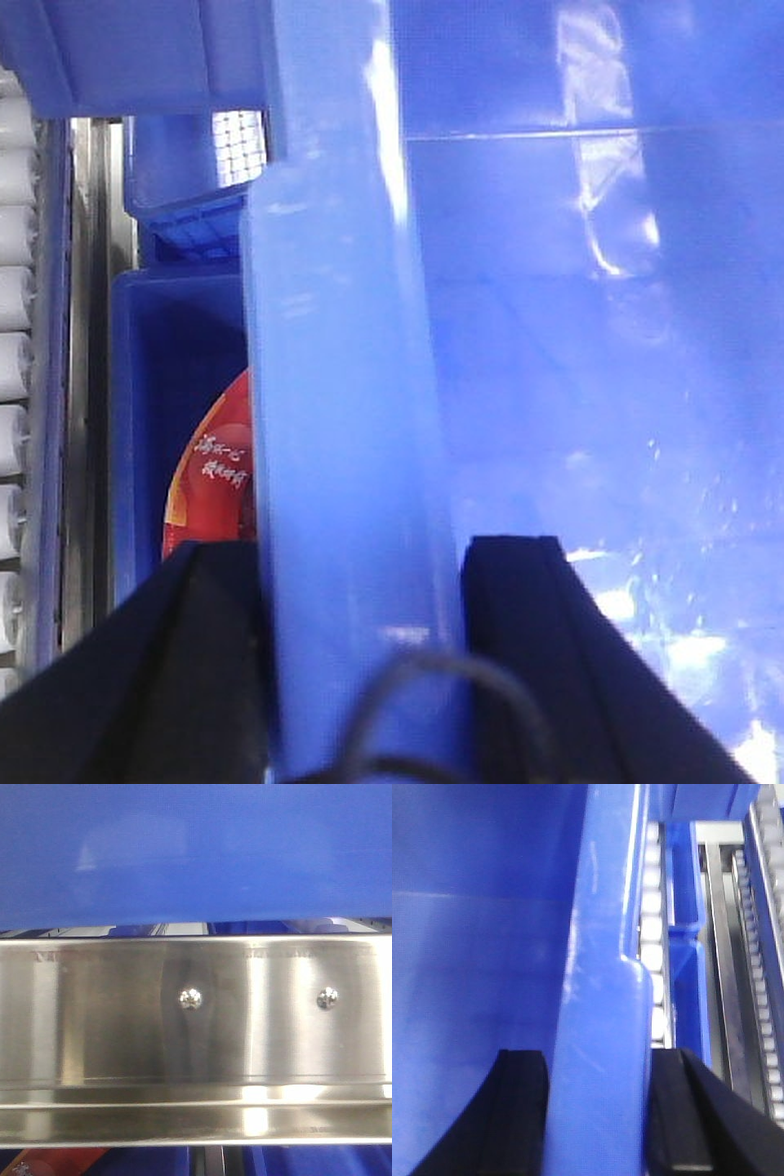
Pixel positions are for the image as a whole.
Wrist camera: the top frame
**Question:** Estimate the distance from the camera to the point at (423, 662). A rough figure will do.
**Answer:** ~9 cm.

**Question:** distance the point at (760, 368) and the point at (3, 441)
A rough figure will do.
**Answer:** ~31 cm.

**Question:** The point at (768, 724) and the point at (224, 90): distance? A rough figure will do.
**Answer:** ~33 cm.

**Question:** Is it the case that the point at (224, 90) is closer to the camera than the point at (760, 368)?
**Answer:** No.

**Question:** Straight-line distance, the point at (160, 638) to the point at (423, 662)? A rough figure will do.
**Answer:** ~3 cm.

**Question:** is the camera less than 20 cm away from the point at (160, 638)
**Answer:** Yes.

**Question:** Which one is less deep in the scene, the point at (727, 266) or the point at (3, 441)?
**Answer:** The point at (727, 266).

